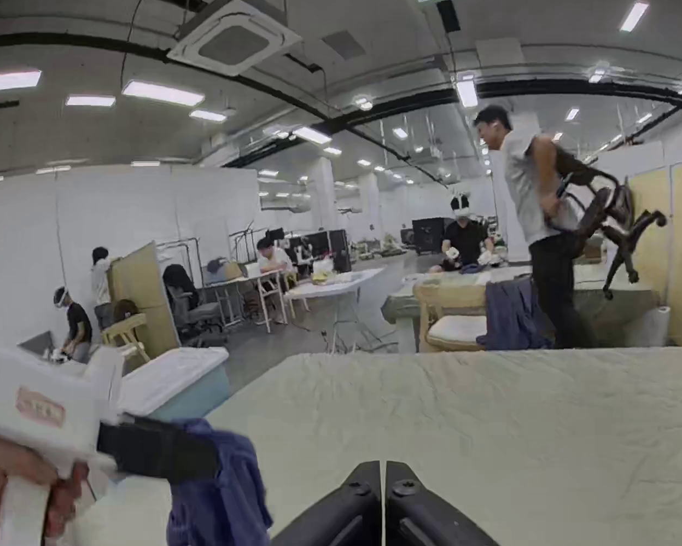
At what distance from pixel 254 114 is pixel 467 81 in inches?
214.49

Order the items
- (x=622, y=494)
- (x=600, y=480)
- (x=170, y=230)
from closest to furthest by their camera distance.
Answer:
(x=622, y=494), (x=600, y=480), (x=170, y=230)

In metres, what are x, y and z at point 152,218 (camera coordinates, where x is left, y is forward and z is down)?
(3.260, 4.792, -1.060)

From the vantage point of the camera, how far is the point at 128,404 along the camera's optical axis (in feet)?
2.519

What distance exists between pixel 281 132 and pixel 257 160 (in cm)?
100.0

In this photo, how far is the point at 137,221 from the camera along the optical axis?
4.537 meters

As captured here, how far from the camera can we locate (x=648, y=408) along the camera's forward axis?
17.55 inches

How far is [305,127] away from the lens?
6184mm

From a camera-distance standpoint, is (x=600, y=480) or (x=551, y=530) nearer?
(x=551, y=530)

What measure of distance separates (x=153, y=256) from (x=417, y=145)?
706.4 cm

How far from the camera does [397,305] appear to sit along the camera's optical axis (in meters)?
2.279

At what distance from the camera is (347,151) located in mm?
8311

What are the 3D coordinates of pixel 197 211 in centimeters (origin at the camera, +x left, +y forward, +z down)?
(277.5, 565.5, -125.0)

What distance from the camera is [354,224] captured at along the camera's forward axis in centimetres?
875.5

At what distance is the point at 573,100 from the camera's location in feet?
17.071

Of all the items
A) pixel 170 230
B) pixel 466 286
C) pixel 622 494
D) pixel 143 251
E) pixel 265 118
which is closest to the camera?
pixel 622 494

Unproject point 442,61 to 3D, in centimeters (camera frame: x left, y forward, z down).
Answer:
(-174.3, 504.8, -424.3)

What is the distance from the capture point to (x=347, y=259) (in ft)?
25.363

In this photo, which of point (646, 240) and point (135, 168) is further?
point (135, 168)

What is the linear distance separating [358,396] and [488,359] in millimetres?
472

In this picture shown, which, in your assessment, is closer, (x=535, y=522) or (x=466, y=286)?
(x=535, y=522)

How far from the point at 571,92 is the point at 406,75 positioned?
343.5 cm

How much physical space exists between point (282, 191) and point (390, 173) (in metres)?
2.964
